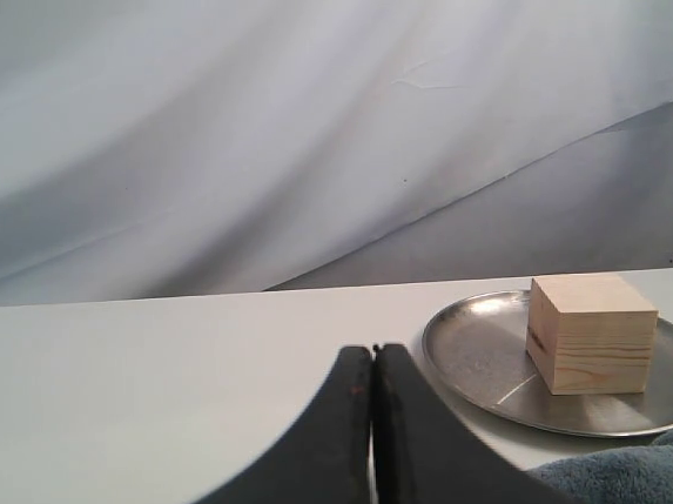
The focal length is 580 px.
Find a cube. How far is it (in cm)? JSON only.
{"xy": [592, 334], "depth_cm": 37.2}
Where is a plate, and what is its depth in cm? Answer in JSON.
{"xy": [463, 343], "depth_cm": 46.3}
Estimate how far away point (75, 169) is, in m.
0.633
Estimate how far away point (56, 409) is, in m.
0.410
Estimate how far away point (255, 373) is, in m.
0.442
